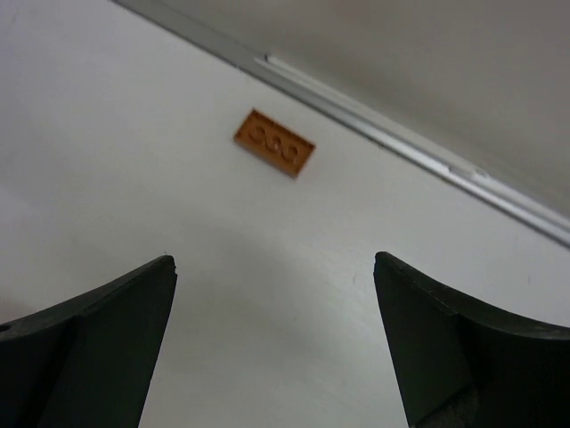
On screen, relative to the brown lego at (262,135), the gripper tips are lower.
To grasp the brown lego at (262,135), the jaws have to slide left.
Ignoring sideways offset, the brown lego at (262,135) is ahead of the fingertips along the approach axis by 0.169 meters.
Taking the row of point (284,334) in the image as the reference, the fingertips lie above it.
